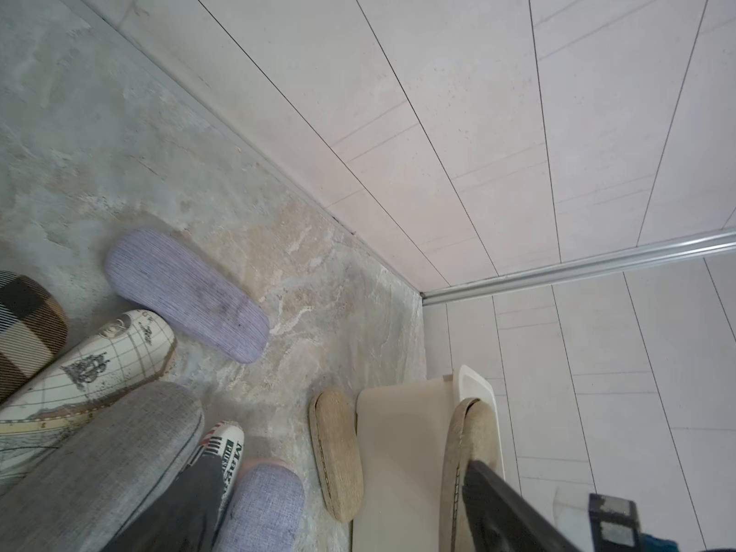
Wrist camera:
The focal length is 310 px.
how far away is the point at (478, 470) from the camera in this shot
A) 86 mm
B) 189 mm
A
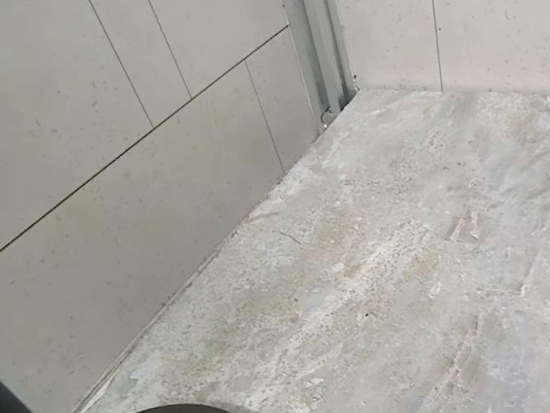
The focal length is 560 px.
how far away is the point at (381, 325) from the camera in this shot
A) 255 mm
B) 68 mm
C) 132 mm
A
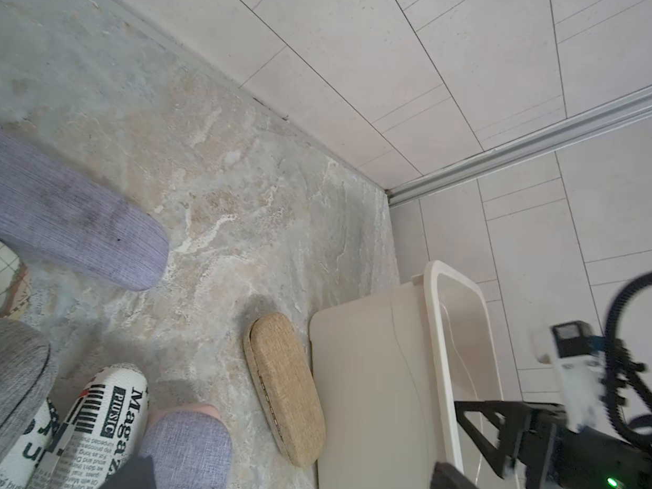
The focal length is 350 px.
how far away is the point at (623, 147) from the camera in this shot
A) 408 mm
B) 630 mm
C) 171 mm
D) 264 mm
B
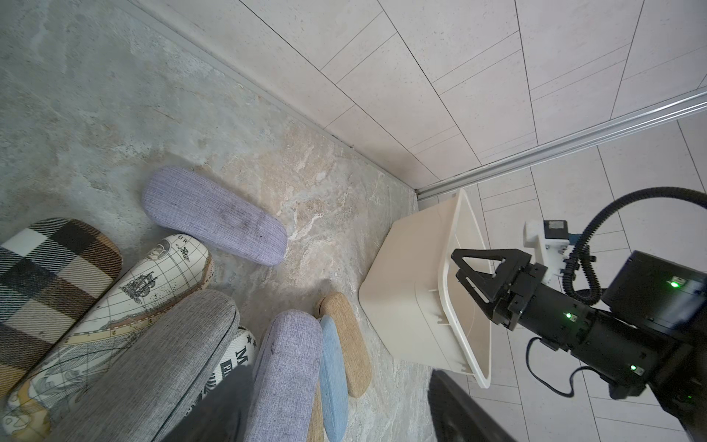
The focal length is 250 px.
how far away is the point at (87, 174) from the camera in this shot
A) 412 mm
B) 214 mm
B
